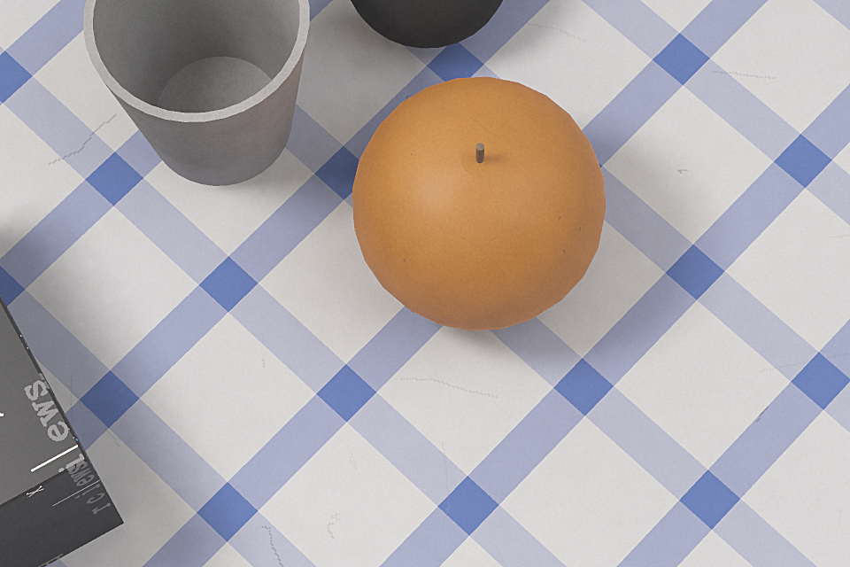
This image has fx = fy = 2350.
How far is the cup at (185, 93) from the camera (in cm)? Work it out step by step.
Actual size ≈ 6.1 cm
Endpoints: (112, 93), (297, 93)
Apparent size = 297 - 112 = 185 px
Distance = focal length * actual size / apparent size = 2350 * 6.1 / 185 = 77.5 cm
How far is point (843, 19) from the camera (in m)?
0.809
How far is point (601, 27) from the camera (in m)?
0.809
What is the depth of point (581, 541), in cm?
74.9
